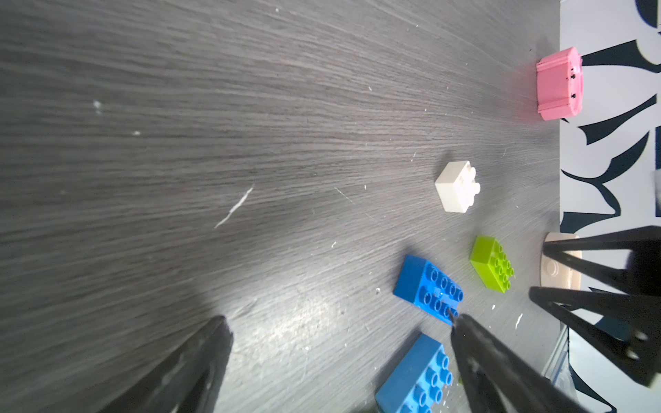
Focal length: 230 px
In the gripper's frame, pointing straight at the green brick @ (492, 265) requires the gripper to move down.
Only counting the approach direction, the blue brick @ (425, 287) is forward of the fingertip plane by 57 mm.
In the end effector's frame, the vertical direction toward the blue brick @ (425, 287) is down.
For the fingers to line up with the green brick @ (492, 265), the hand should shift 159 mm to the right.
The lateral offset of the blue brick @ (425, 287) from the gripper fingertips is 63 mm to the right.
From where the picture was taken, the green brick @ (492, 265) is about 236 mm away.
